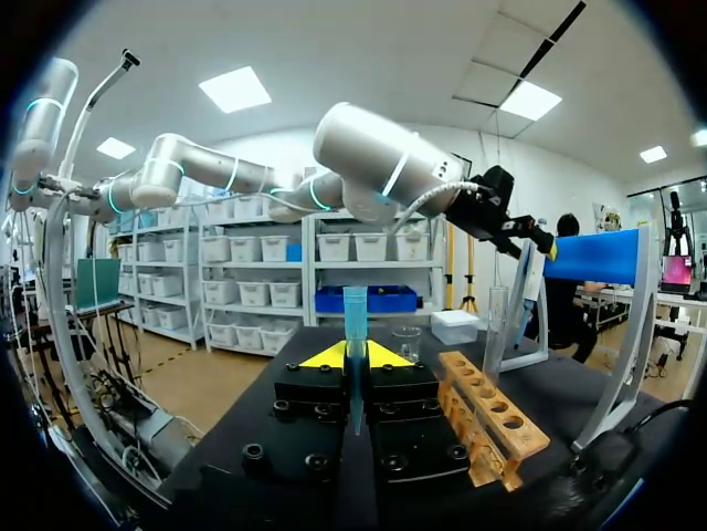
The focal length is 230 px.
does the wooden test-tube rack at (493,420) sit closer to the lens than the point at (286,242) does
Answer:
Yes.
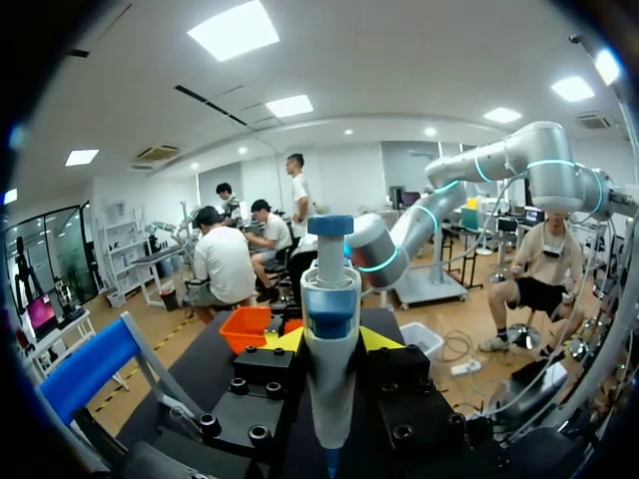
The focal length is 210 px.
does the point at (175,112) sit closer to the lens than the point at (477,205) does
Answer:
Yes.
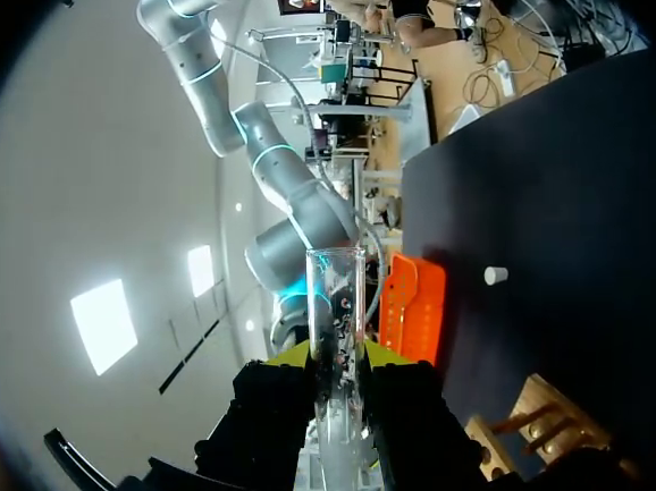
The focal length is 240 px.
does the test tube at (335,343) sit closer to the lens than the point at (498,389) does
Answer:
Yes.
